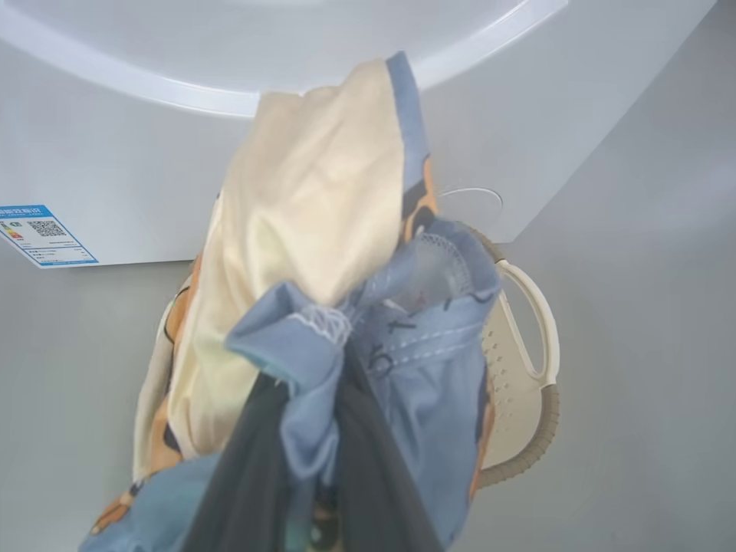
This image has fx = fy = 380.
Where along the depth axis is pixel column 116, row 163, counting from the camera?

Approximately 26.7 cm.

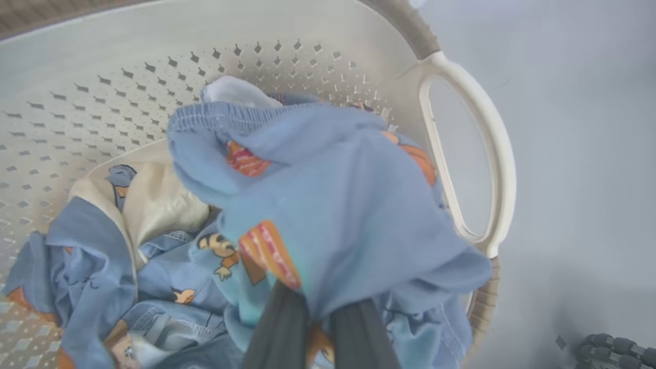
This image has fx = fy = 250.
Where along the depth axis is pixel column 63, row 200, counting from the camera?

Approximately 17.2 cm.

